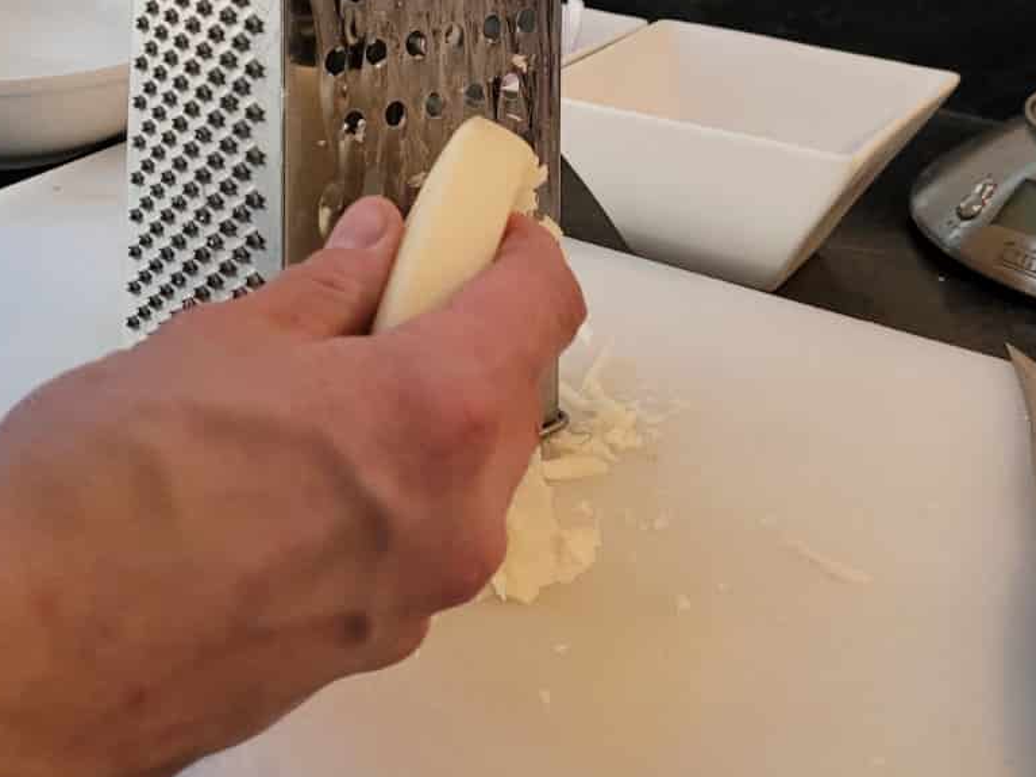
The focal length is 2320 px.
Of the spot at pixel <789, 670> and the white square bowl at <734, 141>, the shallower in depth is the spot at pixel <789, 670>.
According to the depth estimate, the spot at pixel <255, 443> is 540 millimetres from the camera.
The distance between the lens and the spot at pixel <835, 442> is 770 millimetres.
